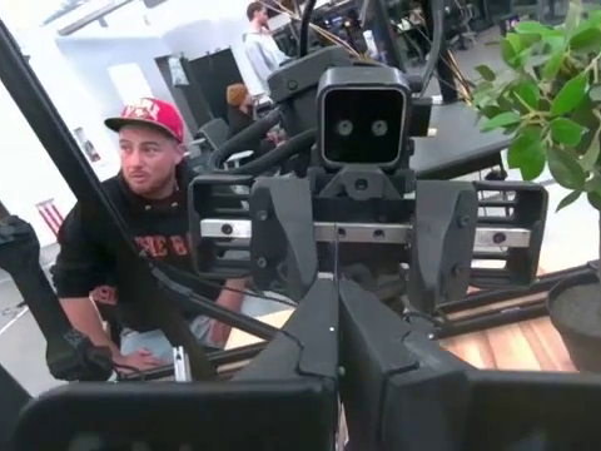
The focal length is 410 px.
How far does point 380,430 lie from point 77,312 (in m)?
0.979

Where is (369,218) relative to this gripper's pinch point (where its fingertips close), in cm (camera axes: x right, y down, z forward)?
(2.7, -2.3, 10.6)

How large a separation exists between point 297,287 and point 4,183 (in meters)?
4.575

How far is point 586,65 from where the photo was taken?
0.340 meters

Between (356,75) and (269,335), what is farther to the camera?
(269,335)

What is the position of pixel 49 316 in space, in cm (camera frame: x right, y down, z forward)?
(-46.5, 16.8, 73.8)

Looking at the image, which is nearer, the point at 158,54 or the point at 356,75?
the point at 356,75

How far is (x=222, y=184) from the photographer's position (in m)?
0.219

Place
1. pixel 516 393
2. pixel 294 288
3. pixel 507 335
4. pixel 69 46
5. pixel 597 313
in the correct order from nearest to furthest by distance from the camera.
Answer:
pixel 516 393 < pixel 294 288 < pixel 597 313 < pixel 507 335 < pixel 69 46

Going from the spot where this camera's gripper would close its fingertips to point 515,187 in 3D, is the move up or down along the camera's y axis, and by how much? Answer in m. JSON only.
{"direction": "up", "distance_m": 0.038}

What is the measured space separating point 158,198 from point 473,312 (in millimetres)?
748

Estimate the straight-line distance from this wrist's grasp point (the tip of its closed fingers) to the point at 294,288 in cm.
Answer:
6.2

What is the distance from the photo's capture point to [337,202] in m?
0.217

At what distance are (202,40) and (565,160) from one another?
14.832 feet

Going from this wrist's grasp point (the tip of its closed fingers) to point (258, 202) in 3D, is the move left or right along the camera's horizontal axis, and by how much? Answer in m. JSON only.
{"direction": "left", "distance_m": 0.030}

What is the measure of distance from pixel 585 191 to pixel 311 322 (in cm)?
38.2

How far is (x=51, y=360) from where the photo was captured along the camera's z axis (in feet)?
2.458

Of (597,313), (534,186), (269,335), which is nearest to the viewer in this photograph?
(534,186)

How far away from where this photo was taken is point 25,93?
1.779ft

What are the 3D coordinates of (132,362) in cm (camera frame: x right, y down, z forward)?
(-36.4, 29.6, 86.4)

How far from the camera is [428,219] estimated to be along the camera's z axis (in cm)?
17.9

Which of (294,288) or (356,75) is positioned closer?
(294,288)

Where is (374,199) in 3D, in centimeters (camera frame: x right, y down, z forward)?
(3.9, -1.4, 21.5)

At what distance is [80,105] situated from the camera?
13.470ft

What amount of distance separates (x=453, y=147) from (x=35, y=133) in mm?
848

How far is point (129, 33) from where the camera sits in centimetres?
409.0

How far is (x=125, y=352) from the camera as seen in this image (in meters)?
0.889
